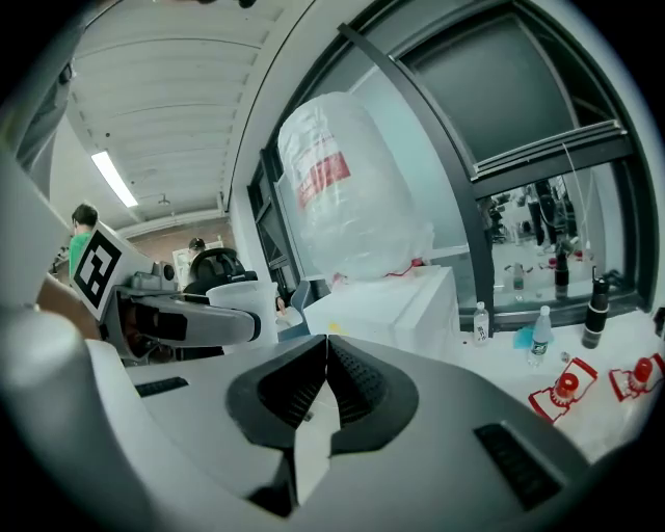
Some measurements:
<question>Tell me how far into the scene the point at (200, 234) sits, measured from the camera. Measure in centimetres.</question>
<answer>261.1</answer>
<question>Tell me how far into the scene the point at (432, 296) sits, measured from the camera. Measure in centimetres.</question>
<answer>22.7</answer>
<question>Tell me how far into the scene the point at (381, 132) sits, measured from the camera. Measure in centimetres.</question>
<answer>72.9</answer>
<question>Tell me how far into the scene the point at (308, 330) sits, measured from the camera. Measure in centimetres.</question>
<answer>119.4</answer>
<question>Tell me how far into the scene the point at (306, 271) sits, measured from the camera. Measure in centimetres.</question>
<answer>179.4</answer>
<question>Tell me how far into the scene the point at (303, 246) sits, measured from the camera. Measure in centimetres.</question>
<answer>169.4</answer>
